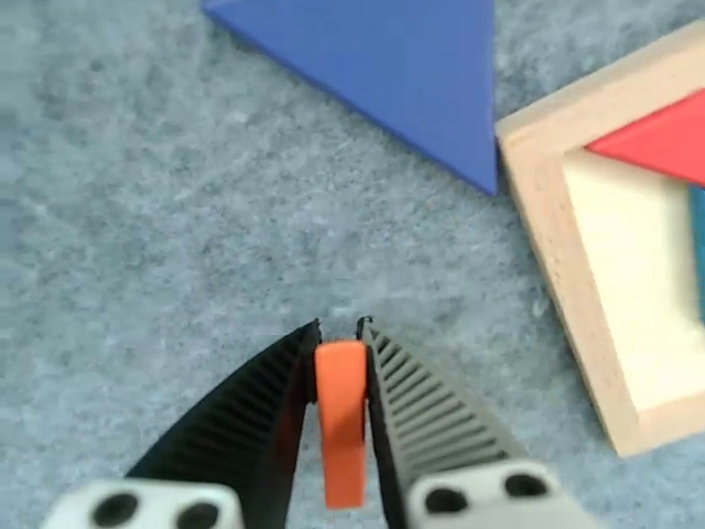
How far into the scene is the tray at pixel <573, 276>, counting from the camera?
0.113 m
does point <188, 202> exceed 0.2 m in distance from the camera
No
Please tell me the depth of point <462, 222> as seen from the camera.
0.114 m
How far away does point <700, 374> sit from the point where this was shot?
0.144 m
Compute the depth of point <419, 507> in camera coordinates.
0.072 m
